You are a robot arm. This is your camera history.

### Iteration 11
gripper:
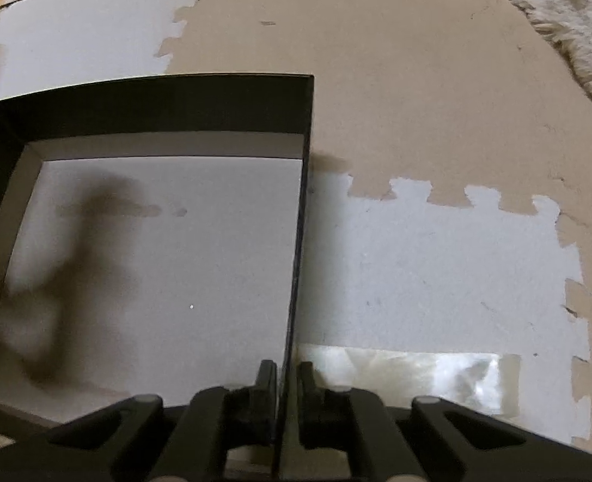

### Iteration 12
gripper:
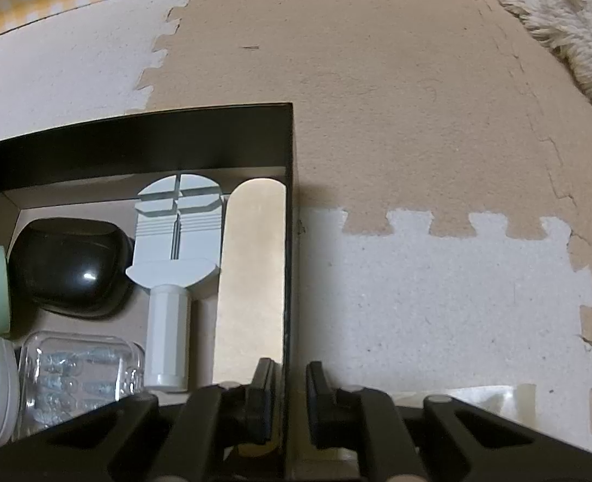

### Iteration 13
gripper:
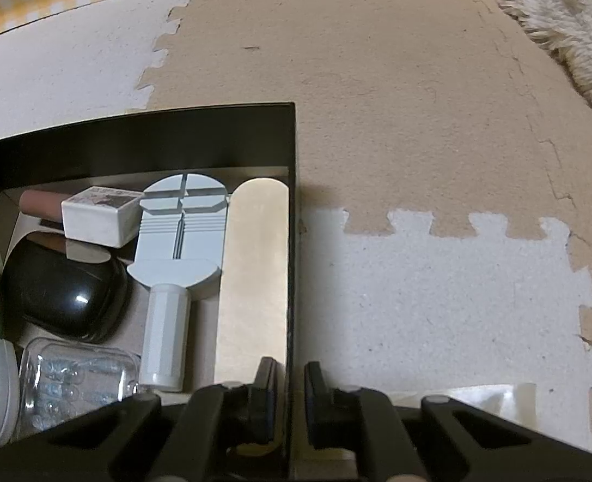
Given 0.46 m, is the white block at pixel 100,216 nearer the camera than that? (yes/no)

yes

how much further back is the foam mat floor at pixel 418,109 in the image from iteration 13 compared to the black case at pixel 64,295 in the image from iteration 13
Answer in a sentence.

That's about 0.079 m.

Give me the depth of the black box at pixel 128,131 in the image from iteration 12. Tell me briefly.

0.184 m or so.

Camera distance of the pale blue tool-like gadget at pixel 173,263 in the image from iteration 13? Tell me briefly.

About 0.192 m from the camera.

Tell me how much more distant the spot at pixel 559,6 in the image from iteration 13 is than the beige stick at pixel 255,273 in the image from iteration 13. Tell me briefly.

Roughly 0.060 m farther from the camera.

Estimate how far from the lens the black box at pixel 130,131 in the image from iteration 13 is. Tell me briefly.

0.185 m.

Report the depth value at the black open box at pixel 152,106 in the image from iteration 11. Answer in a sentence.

I'd estimate 0.205 m.

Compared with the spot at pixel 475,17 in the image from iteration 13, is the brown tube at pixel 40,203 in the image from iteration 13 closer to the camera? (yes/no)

yes

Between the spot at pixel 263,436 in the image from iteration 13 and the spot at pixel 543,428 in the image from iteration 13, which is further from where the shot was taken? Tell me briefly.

the spot at pixel 543,428 in the image from iteration 13

